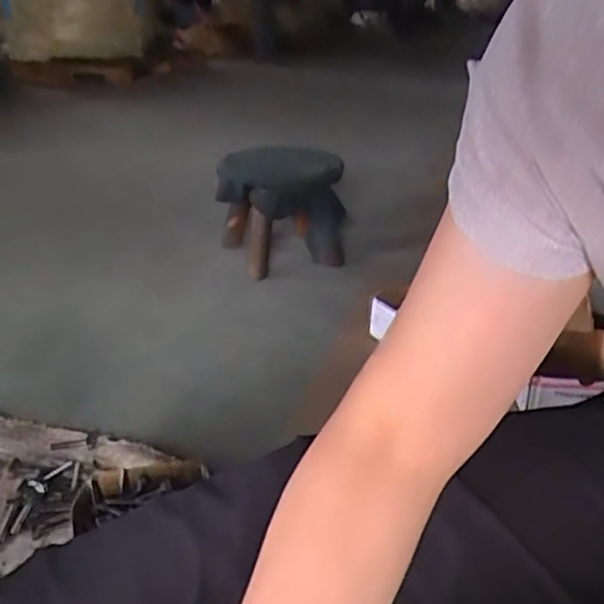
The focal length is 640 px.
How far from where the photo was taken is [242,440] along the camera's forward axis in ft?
3.361

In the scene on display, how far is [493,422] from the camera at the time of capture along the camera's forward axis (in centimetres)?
34.7

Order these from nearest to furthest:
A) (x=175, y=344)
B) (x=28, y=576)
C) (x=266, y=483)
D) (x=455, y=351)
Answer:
(x=455, y=351) < (x=266, y=483) < (x=28, y=576) < (x=175, y=344)

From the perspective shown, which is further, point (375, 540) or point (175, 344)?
point (175, 344)

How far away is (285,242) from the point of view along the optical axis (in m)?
1.484

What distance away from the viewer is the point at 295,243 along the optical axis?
57.84 inches

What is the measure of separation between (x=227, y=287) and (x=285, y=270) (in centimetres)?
17.5

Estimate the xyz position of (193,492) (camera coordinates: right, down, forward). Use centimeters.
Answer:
(-8.5, 14.9, 49.8)

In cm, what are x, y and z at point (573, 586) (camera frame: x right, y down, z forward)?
(18.6, 19.5, 43.7)

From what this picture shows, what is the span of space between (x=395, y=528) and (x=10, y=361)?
0.910m

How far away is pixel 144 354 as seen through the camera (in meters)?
1.381

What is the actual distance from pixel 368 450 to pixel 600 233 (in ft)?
0.519

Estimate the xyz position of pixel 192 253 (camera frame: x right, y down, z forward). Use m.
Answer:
(-0.246, -0.108, 1.431)

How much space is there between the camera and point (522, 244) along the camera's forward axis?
0.900 feet

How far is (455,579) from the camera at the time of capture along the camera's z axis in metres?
0.445

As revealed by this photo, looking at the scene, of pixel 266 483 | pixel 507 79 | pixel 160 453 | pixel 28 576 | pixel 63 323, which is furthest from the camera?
pixel 63 323

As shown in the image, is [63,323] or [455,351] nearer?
[455,351]

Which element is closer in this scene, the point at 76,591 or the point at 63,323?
the point at 76,591

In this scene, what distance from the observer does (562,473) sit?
45.3 cm

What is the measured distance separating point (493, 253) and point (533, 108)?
2.55 inches

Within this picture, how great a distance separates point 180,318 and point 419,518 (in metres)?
1.135

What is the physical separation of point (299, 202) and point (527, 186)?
1.173 metres

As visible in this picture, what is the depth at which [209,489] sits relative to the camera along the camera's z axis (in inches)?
19.29
